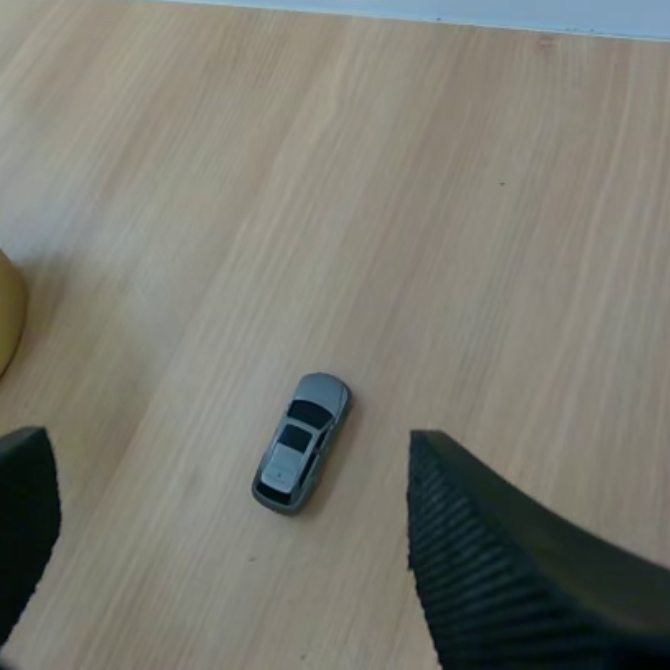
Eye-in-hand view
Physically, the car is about 67 mm in length.
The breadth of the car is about 25 mm.
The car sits 285 mm from the camera.
